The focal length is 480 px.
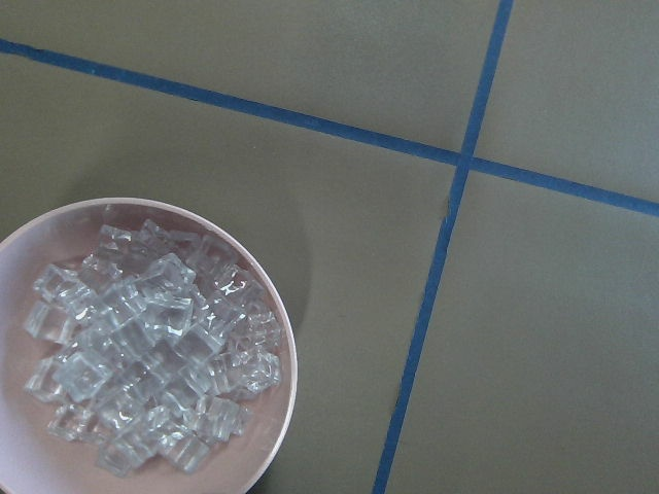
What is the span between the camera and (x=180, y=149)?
0.362m

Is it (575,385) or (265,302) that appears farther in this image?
(575,385)

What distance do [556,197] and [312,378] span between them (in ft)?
0.775

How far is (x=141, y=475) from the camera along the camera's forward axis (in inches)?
12.78

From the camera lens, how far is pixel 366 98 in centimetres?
36.2

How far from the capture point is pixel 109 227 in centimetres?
31.3

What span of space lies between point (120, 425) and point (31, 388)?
0.068 metres

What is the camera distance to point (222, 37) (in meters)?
0.358

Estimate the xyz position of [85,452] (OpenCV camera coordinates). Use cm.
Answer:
(-16.8, 14.2, 32.6)

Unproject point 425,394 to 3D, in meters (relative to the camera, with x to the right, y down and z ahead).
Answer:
(0.075, 0.118, 0.375)

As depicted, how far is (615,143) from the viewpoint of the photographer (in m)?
0.367

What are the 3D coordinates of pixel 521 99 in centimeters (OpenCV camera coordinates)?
(14.6, -11.2, 36.4)

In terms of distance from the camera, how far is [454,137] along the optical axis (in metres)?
0.364

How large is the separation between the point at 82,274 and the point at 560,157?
1.174 feet

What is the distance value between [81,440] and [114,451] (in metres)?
0.027

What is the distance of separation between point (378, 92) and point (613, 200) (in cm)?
20.0

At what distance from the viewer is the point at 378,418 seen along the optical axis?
0.376m

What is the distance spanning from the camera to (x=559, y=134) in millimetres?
366

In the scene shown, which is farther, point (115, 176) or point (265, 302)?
point (115, 176)

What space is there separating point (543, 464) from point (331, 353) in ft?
0.632

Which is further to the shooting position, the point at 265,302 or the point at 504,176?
the point at 504,176
